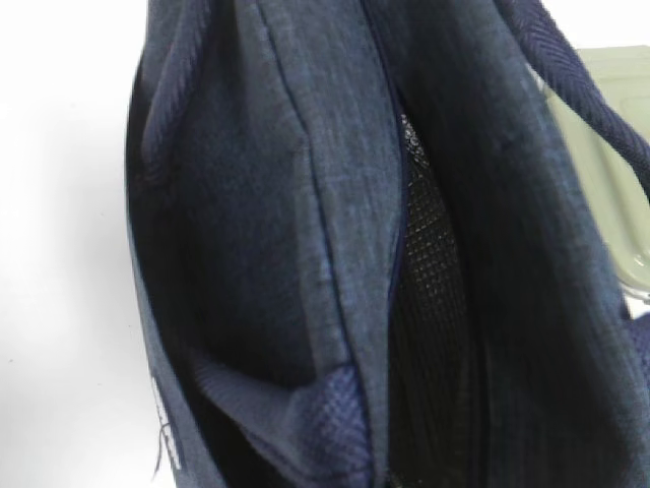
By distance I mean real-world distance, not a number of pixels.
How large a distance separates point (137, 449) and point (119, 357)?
0.179ft

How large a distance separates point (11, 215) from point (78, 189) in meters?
0.042

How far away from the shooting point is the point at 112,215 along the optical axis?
0.312m

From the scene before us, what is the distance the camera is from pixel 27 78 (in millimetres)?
318

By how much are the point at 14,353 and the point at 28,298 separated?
3.3 cm

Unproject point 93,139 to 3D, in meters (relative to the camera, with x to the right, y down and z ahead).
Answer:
(-0.147, -0.057, 0.316)

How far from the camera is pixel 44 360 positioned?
299 millimetres

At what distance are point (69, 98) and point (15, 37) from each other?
0.053m

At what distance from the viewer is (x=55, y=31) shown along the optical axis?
0.322m

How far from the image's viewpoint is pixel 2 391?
0.968ft

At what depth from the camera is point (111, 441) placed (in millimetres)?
295

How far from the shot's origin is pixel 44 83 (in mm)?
319

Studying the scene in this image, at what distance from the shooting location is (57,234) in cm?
30.8

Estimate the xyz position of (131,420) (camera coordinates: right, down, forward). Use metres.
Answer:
(-0.116, 0.113, 0.298)
